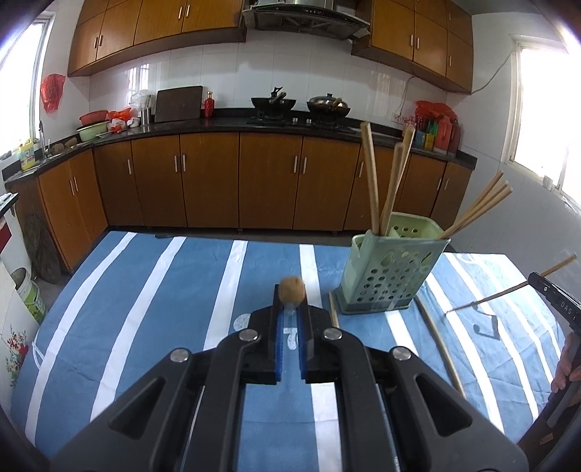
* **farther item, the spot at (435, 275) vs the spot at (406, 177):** spot at (406, 177)
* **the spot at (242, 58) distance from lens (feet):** 4.4
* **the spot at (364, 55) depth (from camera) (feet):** 4.3
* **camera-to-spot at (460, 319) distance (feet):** 1.0
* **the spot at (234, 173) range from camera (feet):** 4.4
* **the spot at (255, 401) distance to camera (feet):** 0.6
